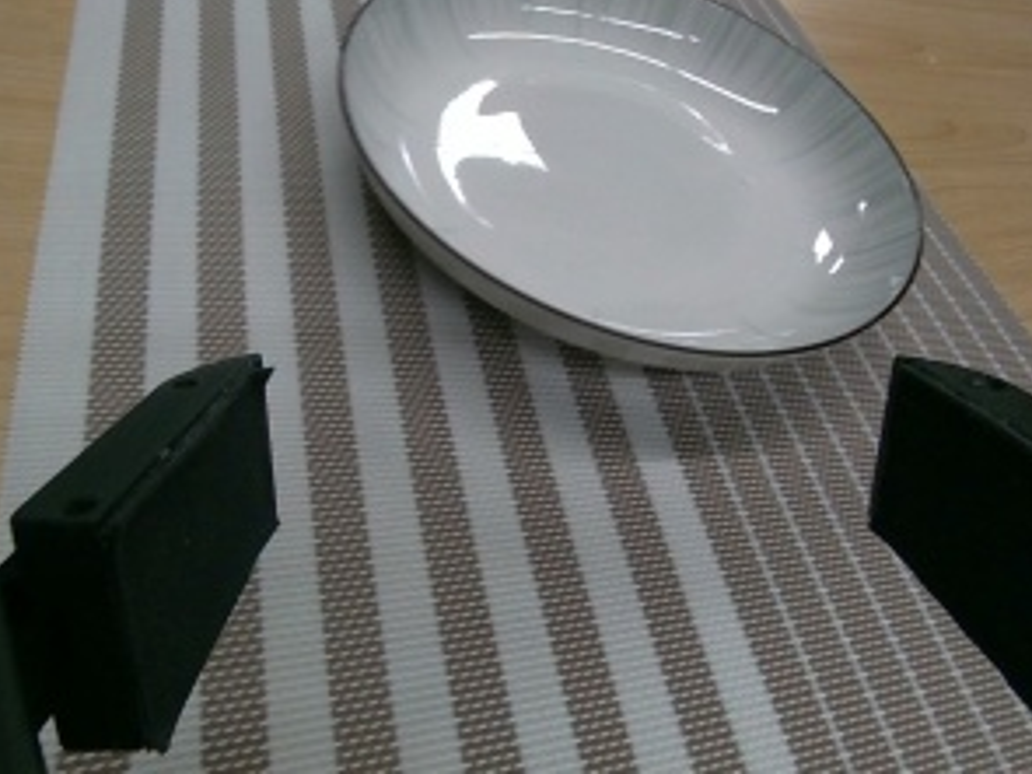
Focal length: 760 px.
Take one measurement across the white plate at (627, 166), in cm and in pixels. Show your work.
Actual span ≈ 16.9 cm
Edge pixels: (346, 59), (912, 272)
Span in pixels = √((912 - 346)² + (272 - 59)²) = 605 px
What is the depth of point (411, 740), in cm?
14.1
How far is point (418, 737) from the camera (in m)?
0.142
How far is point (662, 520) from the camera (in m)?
0.182
